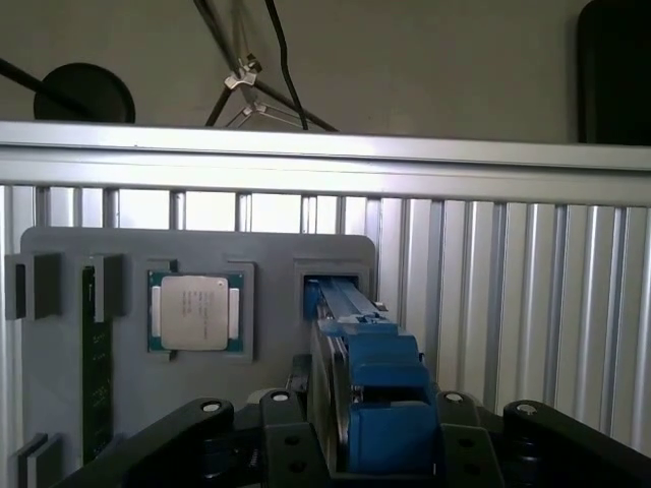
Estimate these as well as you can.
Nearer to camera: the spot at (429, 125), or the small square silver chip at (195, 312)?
the small square silver chip at (195, 312)
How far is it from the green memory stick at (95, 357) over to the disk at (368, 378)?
18.4 cm
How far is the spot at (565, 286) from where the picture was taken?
26.2 cm
